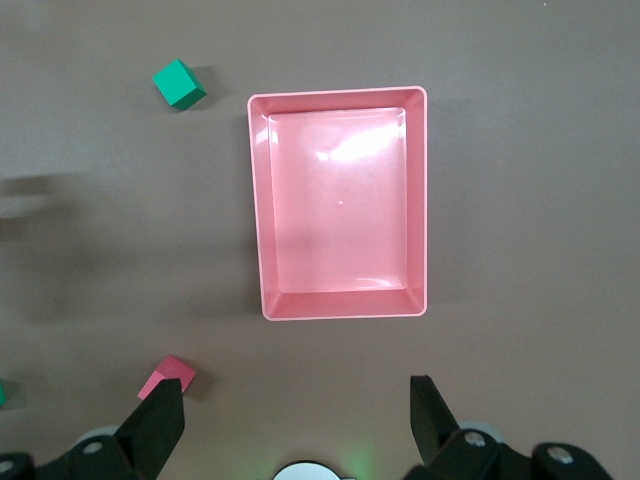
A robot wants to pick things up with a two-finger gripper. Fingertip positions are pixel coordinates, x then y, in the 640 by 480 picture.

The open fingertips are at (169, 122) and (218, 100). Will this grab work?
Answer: No

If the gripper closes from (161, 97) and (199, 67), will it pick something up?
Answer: Yes

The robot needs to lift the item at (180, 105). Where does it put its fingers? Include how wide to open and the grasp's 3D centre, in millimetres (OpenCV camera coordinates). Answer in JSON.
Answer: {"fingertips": [[161, 104], [204, 68]], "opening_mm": 88, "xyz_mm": [-216, -240, 596]}

